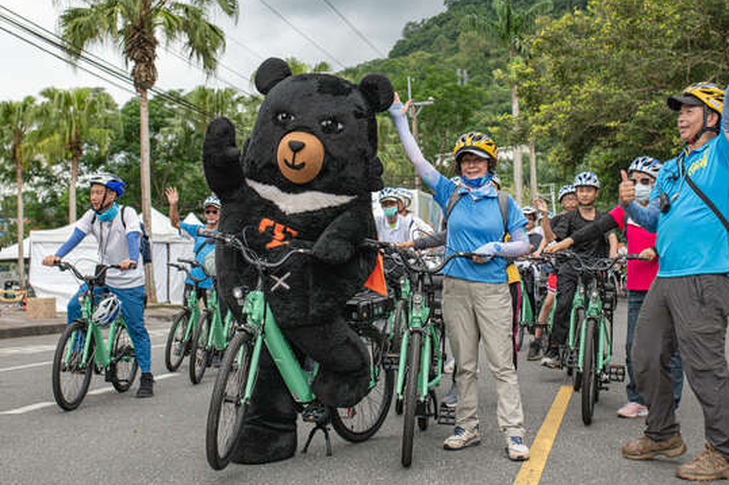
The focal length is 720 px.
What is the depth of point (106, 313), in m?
6.520
